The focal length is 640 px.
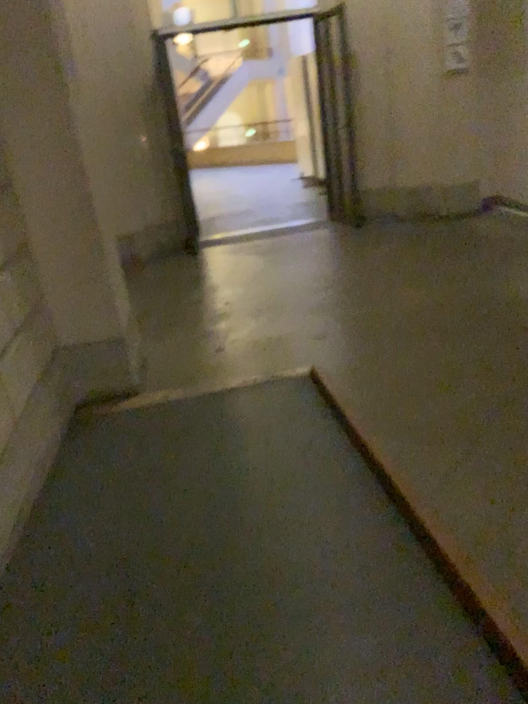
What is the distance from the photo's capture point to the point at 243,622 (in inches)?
61.7

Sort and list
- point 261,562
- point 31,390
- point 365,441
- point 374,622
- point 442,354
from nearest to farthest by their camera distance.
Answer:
1. point 374,622
2. point 261,562
3. point 365,441
4. point 31,390
5. point 442,354

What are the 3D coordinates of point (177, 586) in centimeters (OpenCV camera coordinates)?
(-24, 64, 175)

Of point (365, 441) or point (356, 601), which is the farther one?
point (365, 441)

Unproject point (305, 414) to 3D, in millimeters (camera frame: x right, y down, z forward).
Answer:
(182, 273, 2806)

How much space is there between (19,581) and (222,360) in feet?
6.51

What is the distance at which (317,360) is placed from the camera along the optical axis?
3.52 meters

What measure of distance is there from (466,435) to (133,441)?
140 centimetres

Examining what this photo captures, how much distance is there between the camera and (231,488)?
2.25 meters

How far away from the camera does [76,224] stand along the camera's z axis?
3091mm

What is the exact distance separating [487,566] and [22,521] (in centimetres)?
151

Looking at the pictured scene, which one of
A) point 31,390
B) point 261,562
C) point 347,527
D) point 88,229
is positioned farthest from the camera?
point 88,229

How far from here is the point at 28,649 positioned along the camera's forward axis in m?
1.59

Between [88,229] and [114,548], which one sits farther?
[88,229]

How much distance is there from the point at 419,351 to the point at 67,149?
6.72 ft

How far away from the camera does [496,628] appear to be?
1.37 metres

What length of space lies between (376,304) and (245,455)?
2.09 m

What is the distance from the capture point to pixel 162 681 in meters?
1.42

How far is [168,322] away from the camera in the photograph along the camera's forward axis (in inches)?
177

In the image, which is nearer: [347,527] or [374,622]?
[374,622]

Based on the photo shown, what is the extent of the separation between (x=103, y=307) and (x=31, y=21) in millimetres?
1327

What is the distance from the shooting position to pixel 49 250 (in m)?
3.12

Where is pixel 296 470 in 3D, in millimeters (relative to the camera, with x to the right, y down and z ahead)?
(118, 428, 2312)
